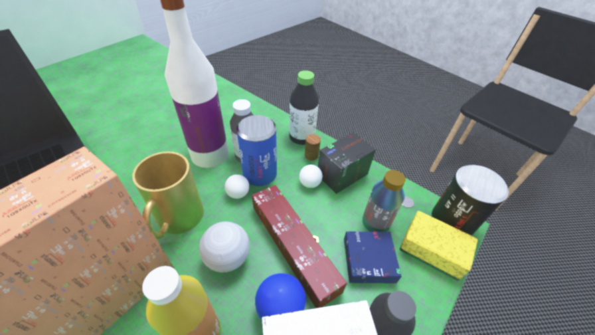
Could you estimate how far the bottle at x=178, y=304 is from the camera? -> ~27.7 cm.
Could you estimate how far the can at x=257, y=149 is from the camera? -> ~48.7 cm.
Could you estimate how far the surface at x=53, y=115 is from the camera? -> ~58.9 cm.
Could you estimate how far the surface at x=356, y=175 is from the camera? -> ~55.8 cm.
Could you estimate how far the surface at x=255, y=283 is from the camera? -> ~43.7 cm.
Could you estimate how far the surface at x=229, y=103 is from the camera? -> ~73.6 cm.
